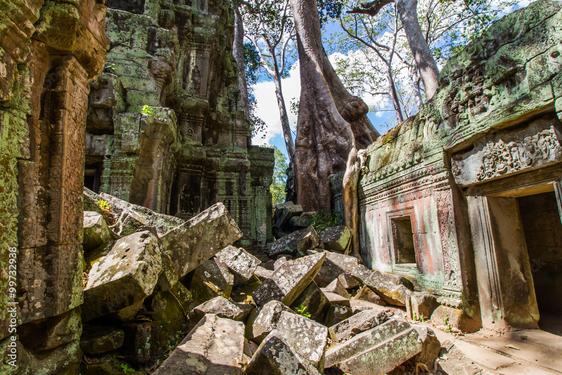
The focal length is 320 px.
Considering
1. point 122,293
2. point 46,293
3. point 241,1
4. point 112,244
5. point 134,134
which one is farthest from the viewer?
point 241,1

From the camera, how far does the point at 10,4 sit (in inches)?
56.9

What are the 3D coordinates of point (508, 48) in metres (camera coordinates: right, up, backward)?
(2.34, 1.43, -3.30)

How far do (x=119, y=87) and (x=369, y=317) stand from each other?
16.0 ft

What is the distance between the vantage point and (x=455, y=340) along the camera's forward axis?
3303mm

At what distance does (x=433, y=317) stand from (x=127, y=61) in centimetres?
612

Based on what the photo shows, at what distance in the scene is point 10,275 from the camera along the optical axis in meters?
1.51

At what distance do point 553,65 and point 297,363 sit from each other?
10.7 ft

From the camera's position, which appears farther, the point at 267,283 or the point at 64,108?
the point at 267,283

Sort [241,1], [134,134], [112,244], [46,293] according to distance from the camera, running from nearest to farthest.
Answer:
[46,293], [112,244], [134,134], [241,1]

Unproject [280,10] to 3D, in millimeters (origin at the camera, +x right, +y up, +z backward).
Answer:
(-15, 9665, -17516)

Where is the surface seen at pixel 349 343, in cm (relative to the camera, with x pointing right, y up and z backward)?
(56, -128, -265)

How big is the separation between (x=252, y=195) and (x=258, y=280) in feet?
15.0

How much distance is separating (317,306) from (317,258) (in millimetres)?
521

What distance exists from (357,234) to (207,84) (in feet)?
17.3

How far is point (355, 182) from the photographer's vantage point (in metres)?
6.94

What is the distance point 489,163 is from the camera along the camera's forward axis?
346 centimetres

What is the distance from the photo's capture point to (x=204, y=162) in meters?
7.71

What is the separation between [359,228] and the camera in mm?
6789

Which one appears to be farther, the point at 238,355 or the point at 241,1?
the point at 241,1

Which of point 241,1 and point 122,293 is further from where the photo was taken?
point 241,1

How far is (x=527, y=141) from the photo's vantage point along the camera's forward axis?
3068mm

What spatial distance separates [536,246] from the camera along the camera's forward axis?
4.56m
